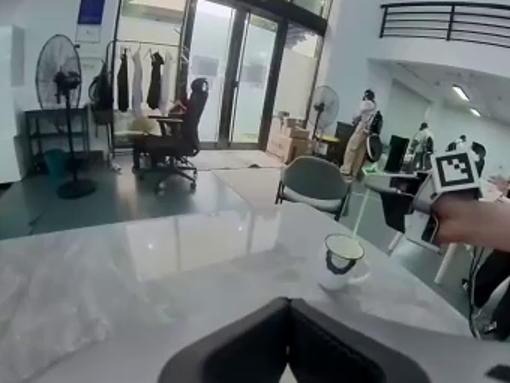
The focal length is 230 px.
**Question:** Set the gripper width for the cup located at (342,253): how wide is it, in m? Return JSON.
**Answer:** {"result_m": 0.073}

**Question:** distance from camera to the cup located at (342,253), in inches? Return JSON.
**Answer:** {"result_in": 15.5}

